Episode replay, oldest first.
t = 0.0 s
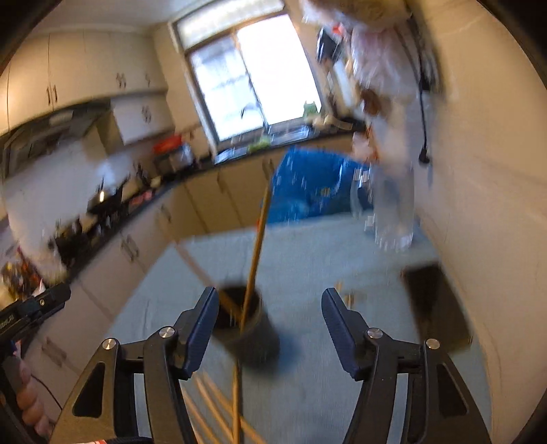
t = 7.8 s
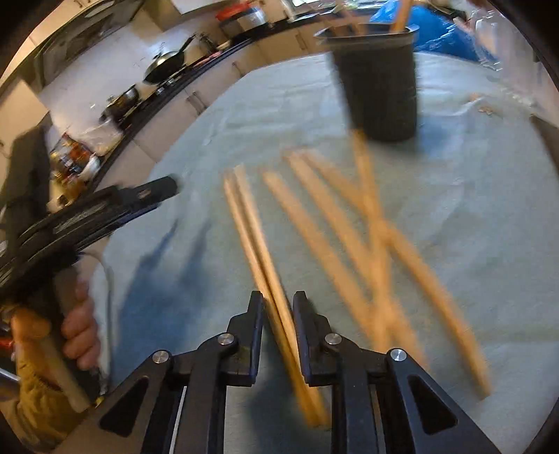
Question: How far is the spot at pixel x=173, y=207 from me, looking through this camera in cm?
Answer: 23.6

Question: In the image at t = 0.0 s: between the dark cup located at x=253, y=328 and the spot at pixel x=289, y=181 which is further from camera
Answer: spot at pixel x=289, y=181

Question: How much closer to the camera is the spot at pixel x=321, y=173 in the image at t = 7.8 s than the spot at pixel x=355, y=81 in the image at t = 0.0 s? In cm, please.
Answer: 44.2

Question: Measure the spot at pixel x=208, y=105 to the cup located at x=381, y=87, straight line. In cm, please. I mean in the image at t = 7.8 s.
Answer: 117.9

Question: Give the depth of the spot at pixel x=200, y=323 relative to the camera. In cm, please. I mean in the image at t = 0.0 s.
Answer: 8.3

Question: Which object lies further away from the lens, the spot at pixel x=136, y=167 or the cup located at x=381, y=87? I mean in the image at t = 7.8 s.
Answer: spot at pixel x=136, y=167

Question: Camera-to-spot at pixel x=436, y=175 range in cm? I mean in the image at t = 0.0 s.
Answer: 41.2

